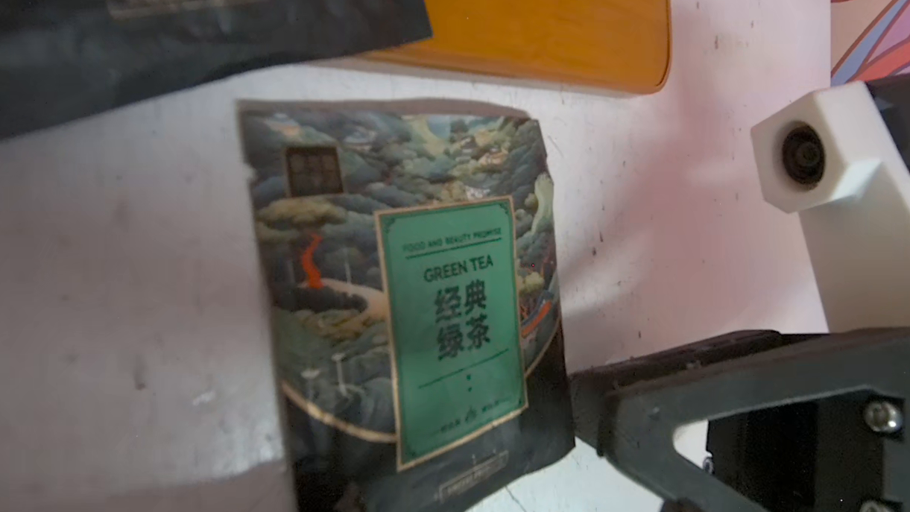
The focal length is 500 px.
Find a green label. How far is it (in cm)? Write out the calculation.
Location: (448, 250)
Edges: (444, 207), (465, 439)
Size in the image = sqrt((465 - 444)^2 + (439 - 207)^2) = 233 px
Real size ≈ 5.0 cm
Depth = focal length * real size / size in the image = 500 * 5.0 / 233 = 10.7 cm
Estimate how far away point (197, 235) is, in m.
0.08
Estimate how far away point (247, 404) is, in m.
0.08
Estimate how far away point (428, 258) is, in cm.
10.7
